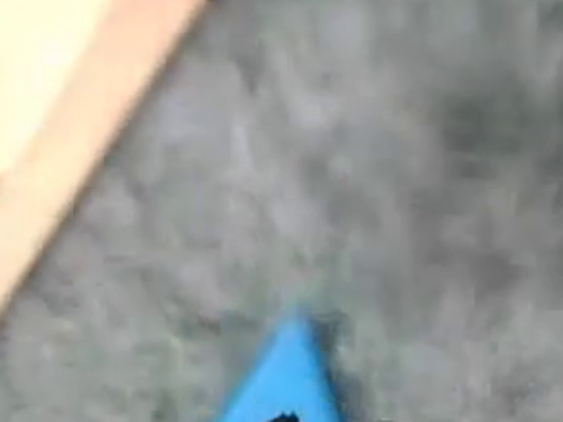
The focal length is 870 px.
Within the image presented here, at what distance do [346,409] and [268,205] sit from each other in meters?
0.041

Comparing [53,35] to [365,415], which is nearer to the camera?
[53,35]

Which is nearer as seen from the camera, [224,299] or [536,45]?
[536,45]

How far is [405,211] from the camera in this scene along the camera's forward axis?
14.0cm

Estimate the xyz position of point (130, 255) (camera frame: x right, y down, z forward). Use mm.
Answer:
(-25, 8, 148)

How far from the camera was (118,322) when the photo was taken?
15.3 cm

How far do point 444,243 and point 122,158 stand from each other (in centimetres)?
5.3

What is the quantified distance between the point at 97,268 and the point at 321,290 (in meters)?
0.038

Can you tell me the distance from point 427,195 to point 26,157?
0.200 ft

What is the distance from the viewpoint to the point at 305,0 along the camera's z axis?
0.130 meters

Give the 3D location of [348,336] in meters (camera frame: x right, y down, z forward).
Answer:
(0.011, 0.022, 0.149)

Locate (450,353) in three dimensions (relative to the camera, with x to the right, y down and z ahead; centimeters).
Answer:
(2.9, 2.5, 14.9)

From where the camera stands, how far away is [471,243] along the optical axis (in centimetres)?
14.1

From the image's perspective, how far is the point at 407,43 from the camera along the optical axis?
0.131m

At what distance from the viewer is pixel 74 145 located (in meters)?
0.133

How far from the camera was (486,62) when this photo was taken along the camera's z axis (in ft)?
0.428

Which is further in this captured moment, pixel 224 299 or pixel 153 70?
pixel 224 299

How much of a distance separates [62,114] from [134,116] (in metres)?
0.011

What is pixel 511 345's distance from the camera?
147 millimetres

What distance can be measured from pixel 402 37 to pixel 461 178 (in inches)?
0.93

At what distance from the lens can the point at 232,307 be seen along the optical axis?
15.0cm
